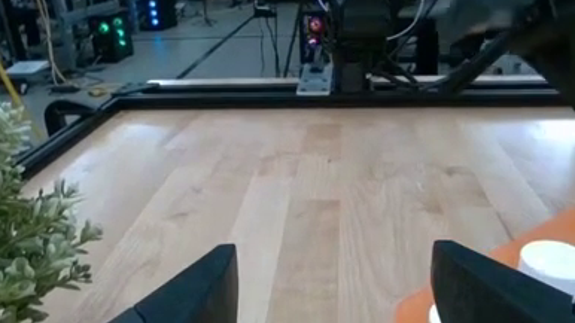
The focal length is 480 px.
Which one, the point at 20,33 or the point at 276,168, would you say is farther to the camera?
the point at 20,33

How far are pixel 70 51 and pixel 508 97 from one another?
4.293m

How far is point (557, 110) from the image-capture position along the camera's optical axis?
0.666 metres

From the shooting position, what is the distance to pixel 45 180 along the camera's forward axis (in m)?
0.535

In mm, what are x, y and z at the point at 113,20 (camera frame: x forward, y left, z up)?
(4457, 1600, 1302)

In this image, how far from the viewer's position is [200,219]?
446 millimetres

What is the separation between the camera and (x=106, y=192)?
50.2cm

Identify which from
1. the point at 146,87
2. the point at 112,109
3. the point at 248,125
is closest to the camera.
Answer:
the point at 248,125

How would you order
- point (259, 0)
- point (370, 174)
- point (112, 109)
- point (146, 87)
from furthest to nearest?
1. point (259, 0)
2. point (146, 87)
3. point (112, 109)
4. point (370, 174)

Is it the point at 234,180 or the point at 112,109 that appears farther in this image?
the point at 112,109

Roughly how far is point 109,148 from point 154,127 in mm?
81

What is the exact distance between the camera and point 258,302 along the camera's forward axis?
1.107 feet

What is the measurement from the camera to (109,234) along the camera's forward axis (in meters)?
0.429

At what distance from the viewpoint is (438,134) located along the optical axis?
1.991ft

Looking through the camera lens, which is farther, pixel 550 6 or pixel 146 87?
pixel 146 87

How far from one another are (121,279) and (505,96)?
57.2 cm

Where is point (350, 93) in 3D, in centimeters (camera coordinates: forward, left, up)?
(72.1, -9.4, 10.1)

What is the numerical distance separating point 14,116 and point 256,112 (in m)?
0.532

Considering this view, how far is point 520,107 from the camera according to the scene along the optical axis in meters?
0.679

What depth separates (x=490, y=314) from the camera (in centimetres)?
7.9

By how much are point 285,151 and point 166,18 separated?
4.607m

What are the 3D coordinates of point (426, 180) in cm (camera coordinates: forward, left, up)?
(49.4, -14.2, -2.0)

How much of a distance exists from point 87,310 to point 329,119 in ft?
1.381
